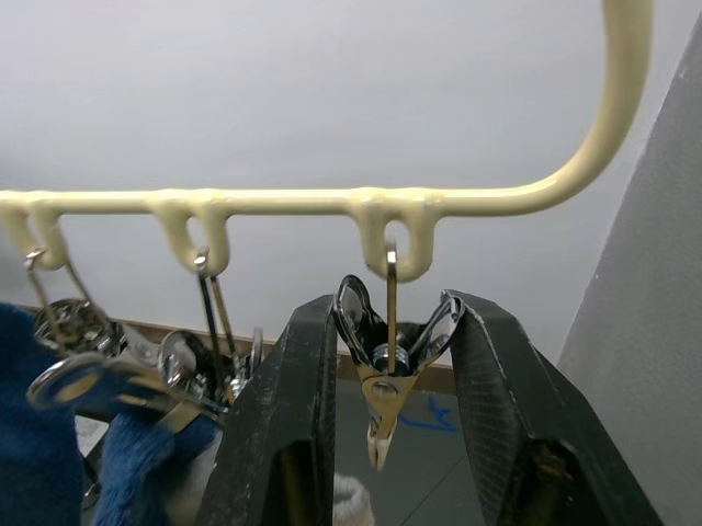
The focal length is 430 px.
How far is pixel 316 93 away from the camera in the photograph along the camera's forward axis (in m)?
0.70

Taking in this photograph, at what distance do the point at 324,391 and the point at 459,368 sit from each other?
0.04 meters

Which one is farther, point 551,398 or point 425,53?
point 425,53

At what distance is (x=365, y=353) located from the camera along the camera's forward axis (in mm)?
102

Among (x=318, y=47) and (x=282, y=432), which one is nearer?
(x=282, y=432)

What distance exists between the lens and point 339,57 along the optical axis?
665 millimetres

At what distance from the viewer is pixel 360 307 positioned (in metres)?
0.10

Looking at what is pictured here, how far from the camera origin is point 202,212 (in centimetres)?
11.0

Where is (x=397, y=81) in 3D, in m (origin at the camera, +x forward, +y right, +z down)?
(0.667, 0.071, -0.273)

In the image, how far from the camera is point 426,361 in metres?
0.10

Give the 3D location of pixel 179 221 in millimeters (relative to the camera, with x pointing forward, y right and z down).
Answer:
(111, -45, -9)

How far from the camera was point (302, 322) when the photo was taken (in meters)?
0.08

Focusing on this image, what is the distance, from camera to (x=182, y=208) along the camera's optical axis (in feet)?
0.34

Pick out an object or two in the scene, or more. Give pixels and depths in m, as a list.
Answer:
- end clip [385, 367]: 0.107 m

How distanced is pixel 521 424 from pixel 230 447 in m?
0.04

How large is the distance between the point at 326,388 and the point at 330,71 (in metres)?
0.69

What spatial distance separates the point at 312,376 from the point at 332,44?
0.68m
